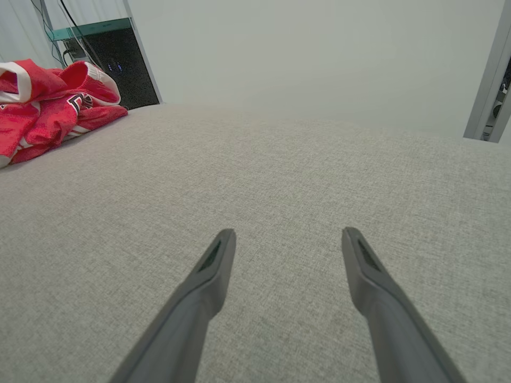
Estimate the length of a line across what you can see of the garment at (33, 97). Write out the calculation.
Physical size ≈ 12.1 cm
Edges: (31, 60), (37, 156)
Size in pixels = sqrt((37 - 31)^2 + (156 - 60)^2) = 96 px
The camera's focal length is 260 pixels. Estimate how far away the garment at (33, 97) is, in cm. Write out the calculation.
Depth = focal length * physical size / size in pixels = 260 * 12.1 / 96 = 32.8 cm
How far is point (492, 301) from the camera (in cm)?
12.7
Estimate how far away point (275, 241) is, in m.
0.170
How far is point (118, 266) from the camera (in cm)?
17.0
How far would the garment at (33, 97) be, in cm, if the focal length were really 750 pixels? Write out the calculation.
Depth = focal length * physical size / size in pixels = 750 * 12.1 / 96 = 94.5 cm
